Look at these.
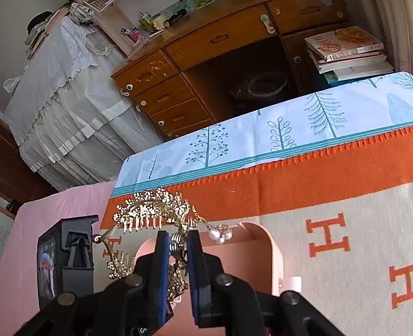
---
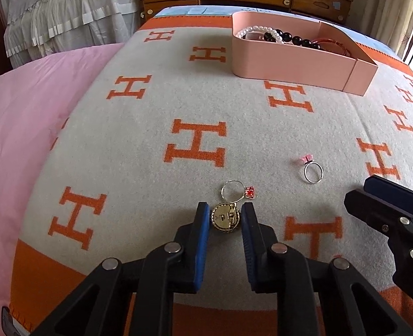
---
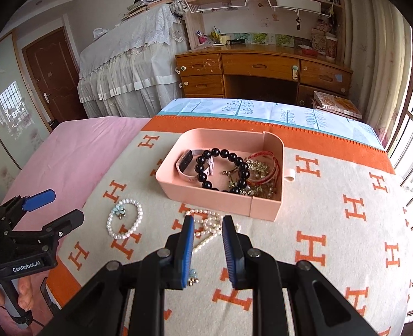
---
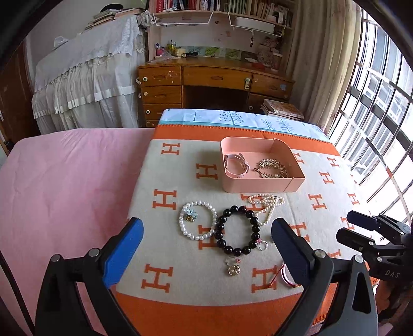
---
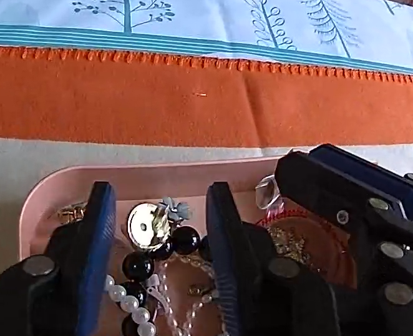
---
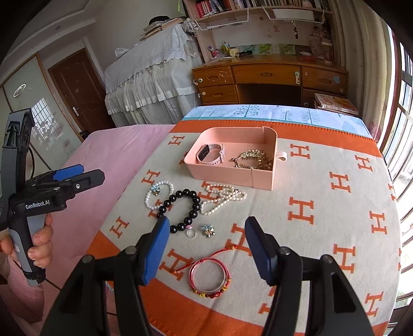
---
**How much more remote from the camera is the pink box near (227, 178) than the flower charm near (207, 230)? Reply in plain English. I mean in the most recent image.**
The depth offset of the pink box near (227, 178) relative to the flower charm near (207, 230) is 50 mm.

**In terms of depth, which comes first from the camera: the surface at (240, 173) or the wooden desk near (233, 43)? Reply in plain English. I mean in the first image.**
Checking the surface at (240, 173) against the wooden desk near (233, 43), the one with less depth is the surface at (240, 173).

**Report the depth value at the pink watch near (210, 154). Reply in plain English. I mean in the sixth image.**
The distance from the camera to the pink watch near (210, 154) is 375 mm.

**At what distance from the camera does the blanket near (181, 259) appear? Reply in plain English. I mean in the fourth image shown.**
The depth of the blanket near (181, 259) is 230 mm.

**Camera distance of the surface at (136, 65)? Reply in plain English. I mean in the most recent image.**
The surface at (136, 65) appears at a camera distance of 1249 mm.

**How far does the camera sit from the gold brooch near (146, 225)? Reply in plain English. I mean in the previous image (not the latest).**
The z-distance from the camera to the gold brooch near (146, 225) is 194 mm.

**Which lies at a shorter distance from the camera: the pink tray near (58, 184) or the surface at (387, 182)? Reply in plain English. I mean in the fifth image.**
Of the pink tray near (58, 184) and the surface at (387, 182), the lower depth value goes to the surface at (387, 182).

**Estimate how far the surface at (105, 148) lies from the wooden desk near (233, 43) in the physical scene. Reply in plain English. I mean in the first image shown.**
The segment joining the wooden desk near (233, 43) and the surface at (105, 148) has a length of 1034 mm.

